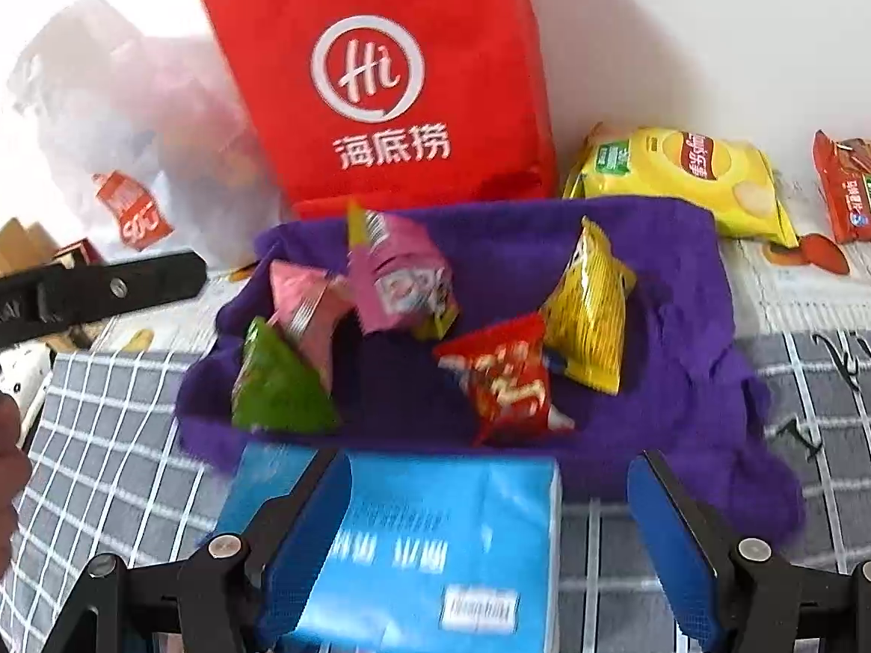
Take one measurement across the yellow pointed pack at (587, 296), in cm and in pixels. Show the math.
Real span ≈ 9.0 cm
Endpoints: (575, 383), (598, 225)
Apparent span = √((598 - 575)² + (383 - 225)²) = 160 px
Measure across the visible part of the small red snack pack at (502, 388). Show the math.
Real span ≈ 5.7 cm
Endpoints: (487, 328), (516, 440)
Apparent span = √((516 - 487)² + (440 - 328)²) = 116 px
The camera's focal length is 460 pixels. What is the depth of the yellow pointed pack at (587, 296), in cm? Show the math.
Distance = focal length · real span / apparent span = 460 · 9.0 / 160 = 25.9 cm
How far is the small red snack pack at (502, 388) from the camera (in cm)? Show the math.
Distance = focal length · real span / apparent span = 460 · 5.7 / 116 = 22.6 cm
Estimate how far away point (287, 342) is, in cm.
26.0
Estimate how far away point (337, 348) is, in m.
0.303
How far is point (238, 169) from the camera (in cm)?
35.1
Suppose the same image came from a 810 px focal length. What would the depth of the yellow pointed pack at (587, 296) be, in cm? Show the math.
Distance = focal length · real span / apparent span = 810 · 9.0 / 160 = 45.6 cm
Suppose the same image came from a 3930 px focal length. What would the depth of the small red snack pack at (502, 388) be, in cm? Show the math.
Distance = focal length · real span / apparent span = 3930 · 5.7 / 116 = 193.1 cm
